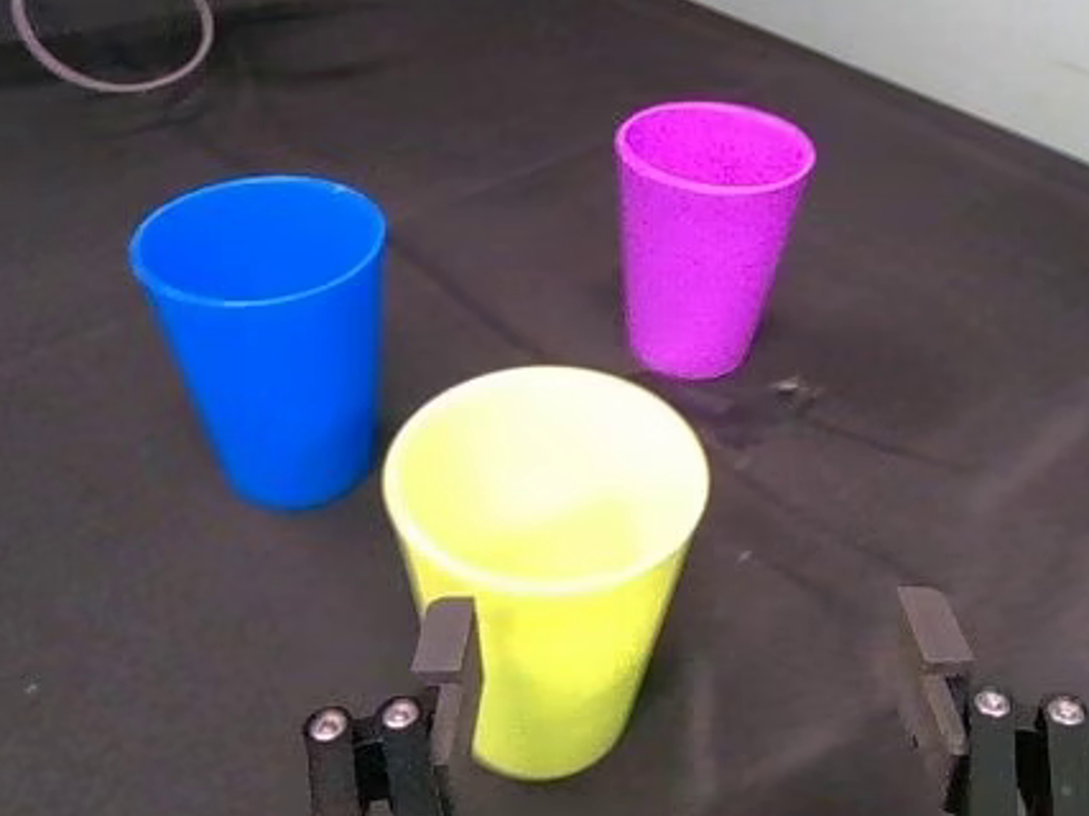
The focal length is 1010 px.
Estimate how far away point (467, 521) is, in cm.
22.5
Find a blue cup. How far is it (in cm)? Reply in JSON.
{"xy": [258, 269], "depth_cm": 29.7}
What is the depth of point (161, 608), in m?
0.264
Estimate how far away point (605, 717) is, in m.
0.222
